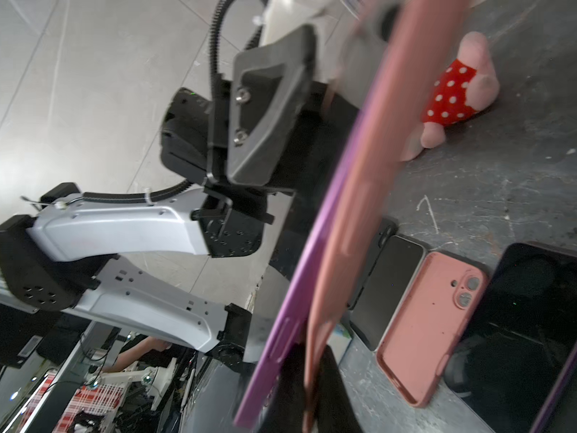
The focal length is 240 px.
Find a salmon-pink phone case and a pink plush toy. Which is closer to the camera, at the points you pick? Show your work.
Salmon-pink phone case: pixel (429, 322), depth ≈ 27.4 cm
Pink plush toy: pixel (467, 86), depth ≈ 31.7 cm
Compare the depths: 27.4 < 31.7
Closer to the camera: salmon-pink phone case
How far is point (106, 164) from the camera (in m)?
0.570
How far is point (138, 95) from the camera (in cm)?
56.2
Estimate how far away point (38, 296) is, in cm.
28.3
